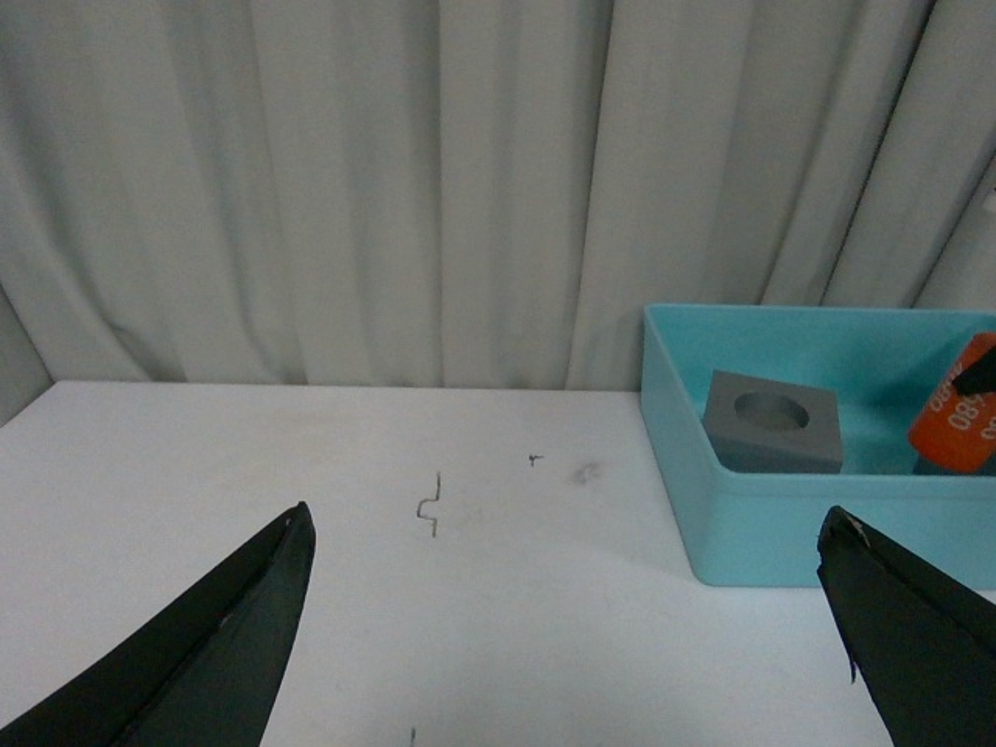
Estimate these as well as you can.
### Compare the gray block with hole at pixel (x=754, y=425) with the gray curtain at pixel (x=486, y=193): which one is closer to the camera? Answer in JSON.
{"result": "gray block with hole"}

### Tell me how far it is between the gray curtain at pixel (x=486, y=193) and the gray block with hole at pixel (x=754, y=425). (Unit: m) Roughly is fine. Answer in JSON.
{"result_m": 0.26}

